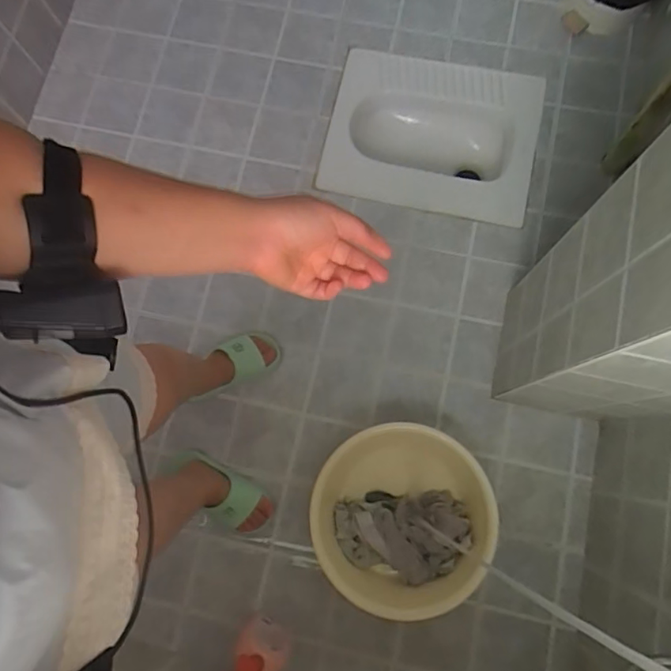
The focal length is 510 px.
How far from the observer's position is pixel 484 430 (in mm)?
1098

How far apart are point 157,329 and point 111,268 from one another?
0.880 metres

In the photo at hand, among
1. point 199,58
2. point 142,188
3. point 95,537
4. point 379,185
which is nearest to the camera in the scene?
point 142,188

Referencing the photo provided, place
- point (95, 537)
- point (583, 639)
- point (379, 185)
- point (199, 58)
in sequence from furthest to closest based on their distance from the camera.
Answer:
point (199, 58) > point (379, 185) > point (583, 639) > point (95, 537)

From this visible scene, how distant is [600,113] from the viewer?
1.251 m

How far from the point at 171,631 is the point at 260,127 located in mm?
1136

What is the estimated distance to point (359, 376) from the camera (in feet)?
3.838

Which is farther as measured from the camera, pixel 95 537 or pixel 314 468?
pixel 314 468

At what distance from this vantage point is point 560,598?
39.37 inches

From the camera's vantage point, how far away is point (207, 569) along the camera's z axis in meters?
1.076

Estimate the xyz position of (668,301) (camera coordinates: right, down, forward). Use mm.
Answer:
(315, -32, 482)

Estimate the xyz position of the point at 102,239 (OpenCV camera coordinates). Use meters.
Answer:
(-0.145, -0.060, 0.322)

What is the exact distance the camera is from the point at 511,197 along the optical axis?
1.209 meters

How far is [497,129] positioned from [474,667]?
123.7 cm

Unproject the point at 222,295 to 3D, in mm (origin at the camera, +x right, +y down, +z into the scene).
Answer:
(-256, -89, 1169)

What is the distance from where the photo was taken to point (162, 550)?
1.076 metres

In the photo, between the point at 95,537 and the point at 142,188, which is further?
the point at 95,537

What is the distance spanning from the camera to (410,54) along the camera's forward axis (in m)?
1.341

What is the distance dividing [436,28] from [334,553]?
1341 mm

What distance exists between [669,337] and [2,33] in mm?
1359

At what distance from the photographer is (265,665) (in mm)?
891

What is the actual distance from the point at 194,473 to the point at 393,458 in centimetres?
43.3

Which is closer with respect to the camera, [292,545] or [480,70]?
[292,545]
